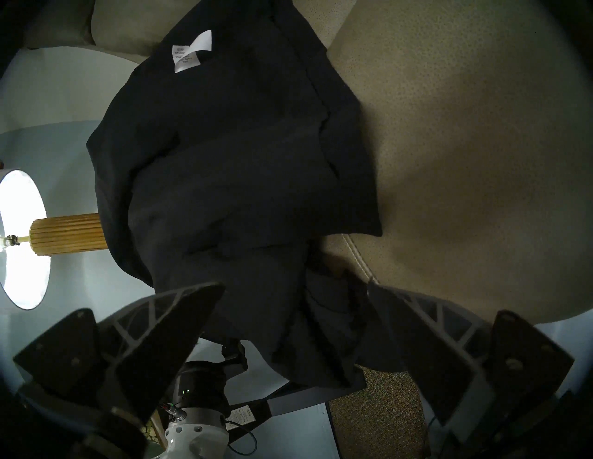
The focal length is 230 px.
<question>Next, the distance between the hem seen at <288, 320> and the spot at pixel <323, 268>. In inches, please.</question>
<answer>About 2.0 inches.</answer>
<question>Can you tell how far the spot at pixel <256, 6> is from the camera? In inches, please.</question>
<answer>About 7.4 inches.</answer>
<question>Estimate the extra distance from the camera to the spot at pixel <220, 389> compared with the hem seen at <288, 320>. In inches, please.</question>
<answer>About 4.5 inches.</answer>
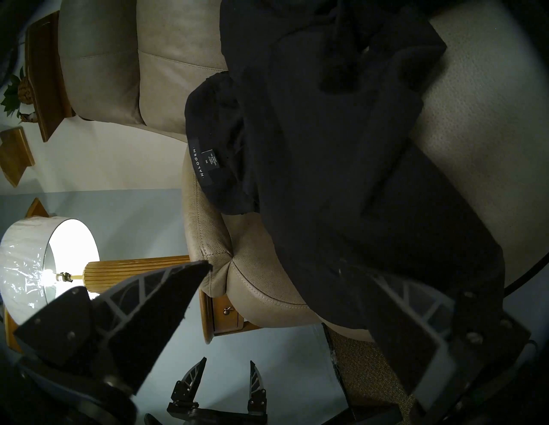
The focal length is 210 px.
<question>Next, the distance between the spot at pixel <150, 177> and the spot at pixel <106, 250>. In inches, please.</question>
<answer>About 22.3 inches.</answer>
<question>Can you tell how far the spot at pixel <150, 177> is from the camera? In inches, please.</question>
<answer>About 55.5 inches.</answer>
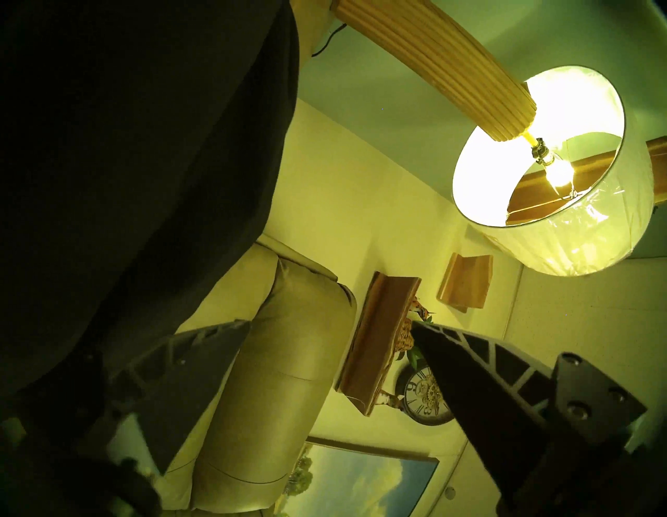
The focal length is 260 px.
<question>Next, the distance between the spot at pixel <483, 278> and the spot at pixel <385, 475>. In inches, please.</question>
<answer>About 46.5 inches.</answer>
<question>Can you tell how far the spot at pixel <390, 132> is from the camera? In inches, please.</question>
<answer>About 46.1 inches.</answer>
